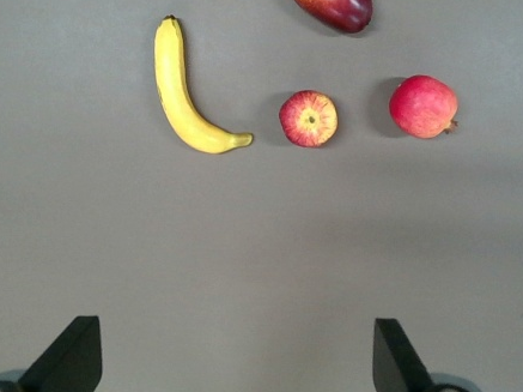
Query: An arrow in the image starts at the banana and ends at the apple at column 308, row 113. Ignoring vertical movement, which way does it point, left or right?
Result: Right.
Query: Which of the banana or the apple would a right-to-left scan of the image pass over second?
Result: The banana.
